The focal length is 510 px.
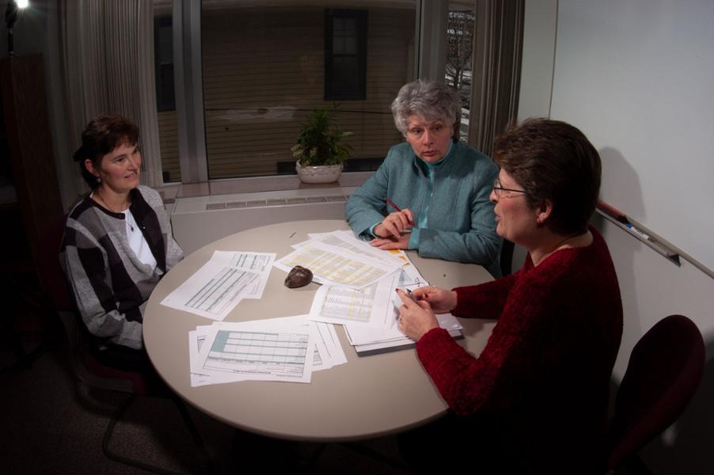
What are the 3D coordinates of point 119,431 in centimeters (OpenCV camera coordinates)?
(-101, 82, 219)

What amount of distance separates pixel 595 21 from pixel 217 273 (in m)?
1.79

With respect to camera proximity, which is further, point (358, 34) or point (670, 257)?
point (358, 34)

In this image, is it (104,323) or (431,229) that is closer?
(104,323)

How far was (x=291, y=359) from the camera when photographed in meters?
1.31

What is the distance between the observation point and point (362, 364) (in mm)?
1304

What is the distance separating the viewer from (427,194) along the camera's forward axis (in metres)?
2.20

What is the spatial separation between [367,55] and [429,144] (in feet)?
5.91

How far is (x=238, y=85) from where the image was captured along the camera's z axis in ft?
11.3

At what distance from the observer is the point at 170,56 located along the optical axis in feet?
10.1

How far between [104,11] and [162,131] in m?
0.76

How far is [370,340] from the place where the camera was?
1373 millimetres

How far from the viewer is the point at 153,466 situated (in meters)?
1.99

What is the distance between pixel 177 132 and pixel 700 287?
2.83m

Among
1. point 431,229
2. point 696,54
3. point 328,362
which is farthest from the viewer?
point 431,229

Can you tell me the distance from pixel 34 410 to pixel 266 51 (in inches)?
97.2

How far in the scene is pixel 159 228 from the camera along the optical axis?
202cm

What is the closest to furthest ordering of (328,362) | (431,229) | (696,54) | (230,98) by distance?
(328,362) → (696,54) → (431,229) → (230,98)

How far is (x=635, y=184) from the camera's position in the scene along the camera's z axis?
6.13 ft

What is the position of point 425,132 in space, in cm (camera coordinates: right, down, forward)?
(27, -42, 205)

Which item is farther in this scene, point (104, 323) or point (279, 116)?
point (279, 116)

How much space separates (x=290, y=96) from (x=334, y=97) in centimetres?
32

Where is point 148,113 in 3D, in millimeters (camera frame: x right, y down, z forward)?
(-1162, -690, 2867)
